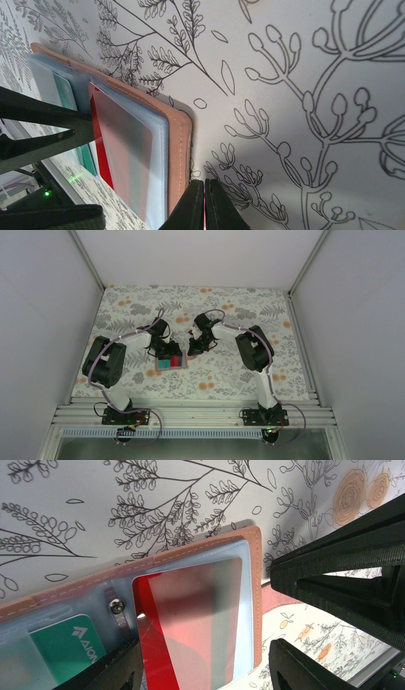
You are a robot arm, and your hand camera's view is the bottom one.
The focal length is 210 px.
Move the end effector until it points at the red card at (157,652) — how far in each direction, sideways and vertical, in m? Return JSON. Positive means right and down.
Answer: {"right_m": -0.025, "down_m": 0.007}
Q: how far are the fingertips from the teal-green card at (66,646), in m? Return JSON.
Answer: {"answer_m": 0.058}
